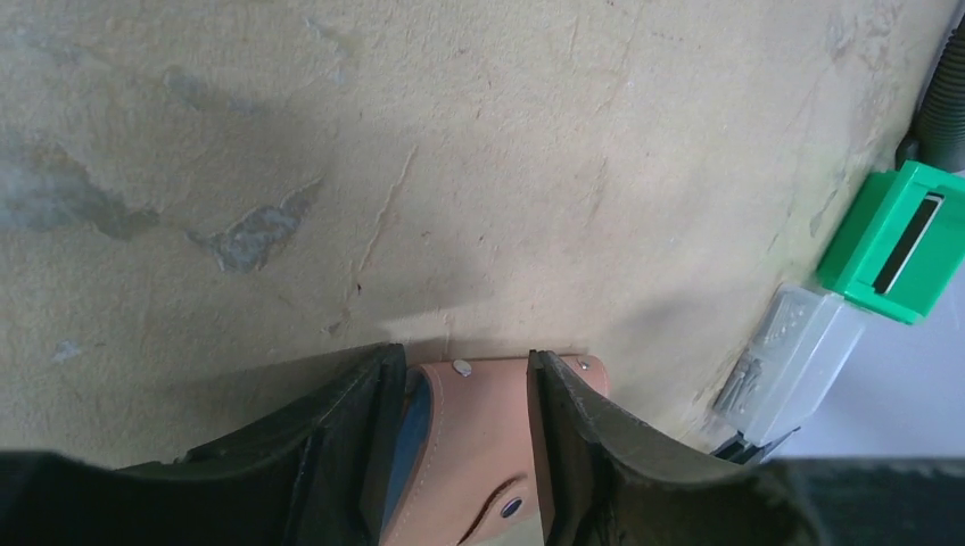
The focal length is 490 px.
Is the blue credit card near (407, 448) to the gripper's left or to its right? Reply in plain English.

Left, no doubt.

How far left/right must the TCP travel to sit in line with the card holder near (478, 445)? Reply in plain English.

4 millimeters right, more or less.

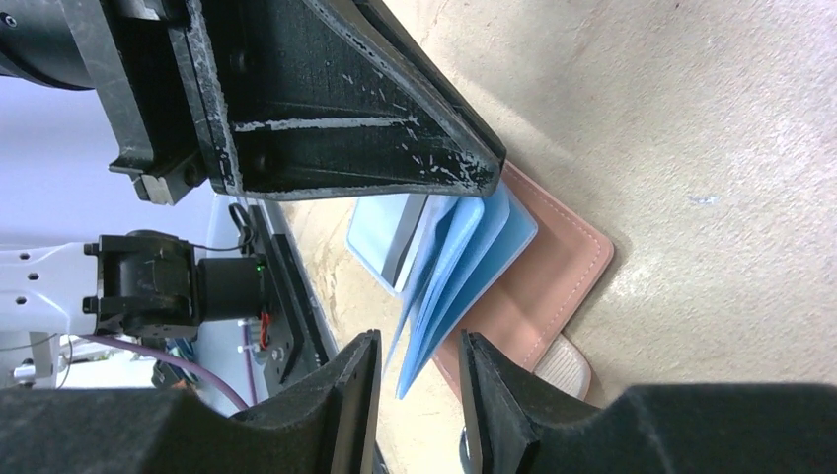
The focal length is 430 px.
Is the credit cards near (464, 267) to the gripper's left or to its right? Reply in plain English.

Right, no doubt.

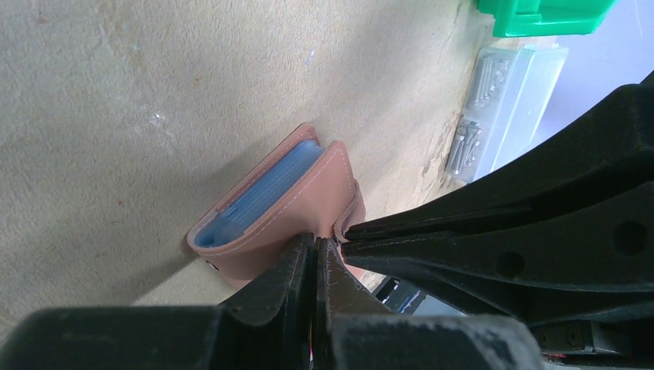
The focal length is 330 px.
Is the green bin near (540, 15) to the gripper's left or to its right? Reply in plain English.

Right, no doubt.

